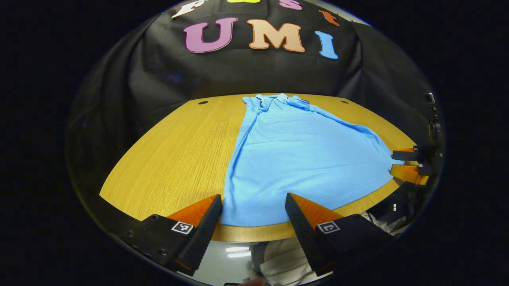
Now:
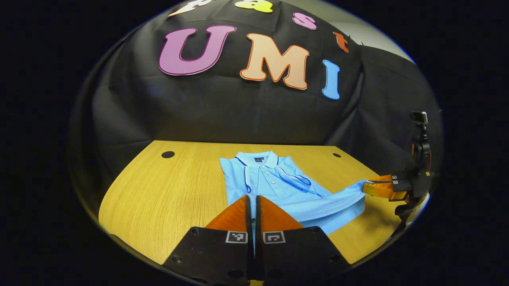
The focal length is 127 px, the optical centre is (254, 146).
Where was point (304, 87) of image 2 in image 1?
[302, 50]
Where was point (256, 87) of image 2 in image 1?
[263, 53]
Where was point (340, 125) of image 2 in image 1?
[344, 81]
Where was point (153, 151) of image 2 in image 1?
[191, 105]
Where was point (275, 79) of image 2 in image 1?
[276, 46]
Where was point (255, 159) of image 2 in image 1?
[270, 97]
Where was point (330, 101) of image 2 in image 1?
[329, 60]
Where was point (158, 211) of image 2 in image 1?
[197, 122]
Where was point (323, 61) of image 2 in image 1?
[315, 32]
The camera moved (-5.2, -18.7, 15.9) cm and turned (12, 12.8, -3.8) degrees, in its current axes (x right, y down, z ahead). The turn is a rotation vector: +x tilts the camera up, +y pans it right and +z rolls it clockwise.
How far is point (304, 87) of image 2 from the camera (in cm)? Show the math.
Same point in image 1: (302, 50)
Lens distortion: too large to triangulate
Estimated depth ≈ 53.6 cm
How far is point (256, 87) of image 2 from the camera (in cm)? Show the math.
Same point in image 1: (263, 53)
Lens distortion: too large to triangulate
Estimated depth ≈ 49.1 cm
